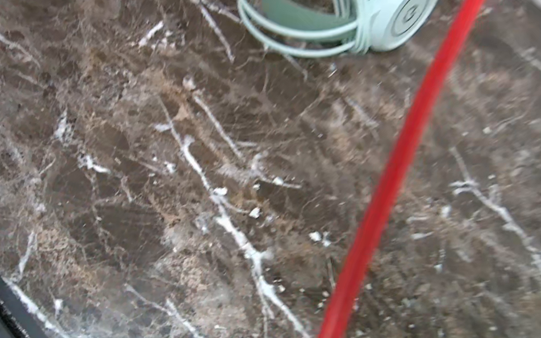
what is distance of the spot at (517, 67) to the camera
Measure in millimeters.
463 millimeters.
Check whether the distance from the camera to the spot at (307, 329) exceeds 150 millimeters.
Yes.
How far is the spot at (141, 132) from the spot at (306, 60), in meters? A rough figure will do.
0.20 meters.
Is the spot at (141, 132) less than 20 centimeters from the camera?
No.
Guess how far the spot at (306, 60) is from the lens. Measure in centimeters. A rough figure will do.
42 centimeters.
